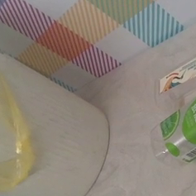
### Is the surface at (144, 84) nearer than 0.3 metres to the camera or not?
no

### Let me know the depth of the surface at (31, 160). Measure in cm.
51.4 centimetres

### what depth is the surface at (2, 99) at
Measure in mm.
499 millimetres

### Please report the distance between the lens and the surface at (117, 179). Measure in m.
0.553 metres

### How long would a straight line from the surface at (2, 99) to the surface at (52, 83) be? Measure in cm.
13.5 centimetres

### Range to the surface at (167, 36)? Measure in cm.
61.2 centimetres

